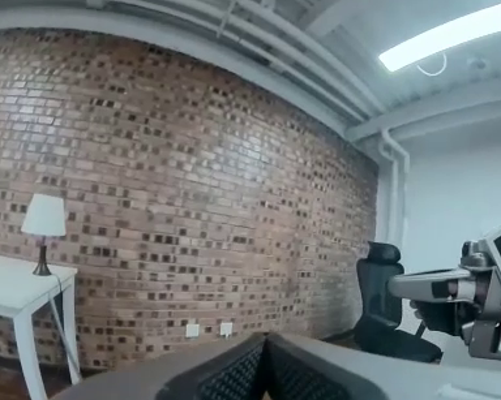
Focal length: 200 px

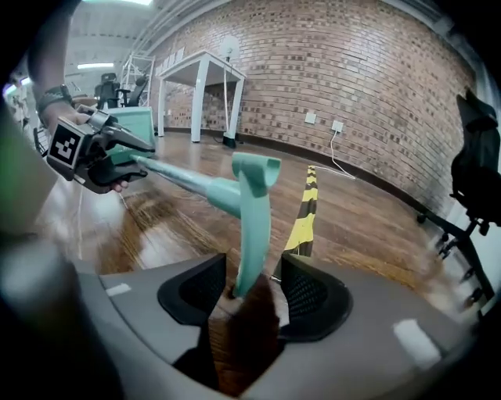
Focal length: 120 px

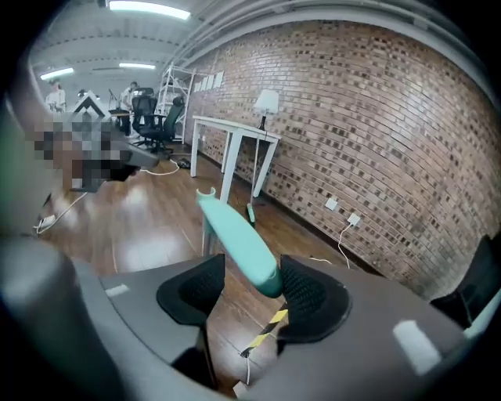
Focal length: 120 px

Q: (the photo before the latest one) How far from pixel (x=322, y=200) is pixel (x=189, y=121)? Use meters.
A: roughly 2.07 m
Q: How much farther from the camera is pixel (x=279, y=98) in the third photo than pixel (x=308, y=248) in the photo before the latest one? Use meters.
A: 0.86 m
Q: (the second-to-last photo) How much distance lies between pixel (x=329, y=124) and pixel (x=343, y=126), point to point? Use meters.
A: roughly 0.12 m
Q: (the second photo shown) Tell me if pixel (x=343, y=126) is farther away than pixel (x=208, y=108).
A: no
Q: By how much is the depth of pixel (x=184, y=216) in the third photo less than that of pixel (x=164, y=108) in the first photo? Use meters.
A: 0.38 m
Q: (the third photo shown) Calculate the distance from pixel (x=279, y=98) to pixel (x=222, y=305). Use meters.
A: roughly 1.77 m
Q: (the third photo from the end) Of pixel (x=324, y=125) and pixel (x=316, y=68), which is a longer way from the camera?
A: pixel (x=324, y=125)
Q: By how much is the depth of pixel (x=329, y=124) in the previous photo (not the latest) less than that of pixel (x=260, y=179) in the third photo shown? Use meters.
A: 0.51 m
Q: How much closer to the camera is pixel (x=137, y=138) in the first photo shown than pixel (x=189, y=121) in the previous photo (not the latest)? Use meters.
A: 0.33 m
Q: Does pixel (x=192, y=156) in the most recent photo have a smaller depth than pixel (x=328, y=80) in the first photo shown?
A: yes
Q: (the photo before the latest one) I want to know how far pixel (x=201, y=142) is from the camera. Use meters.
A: roughly 0.88 m
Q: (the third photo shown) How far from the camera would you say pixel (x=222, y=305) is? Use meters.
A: roughly 0.46 m
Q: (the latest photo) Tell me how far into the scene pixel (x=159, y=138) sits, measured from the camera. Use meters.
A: roughly 1.54 m
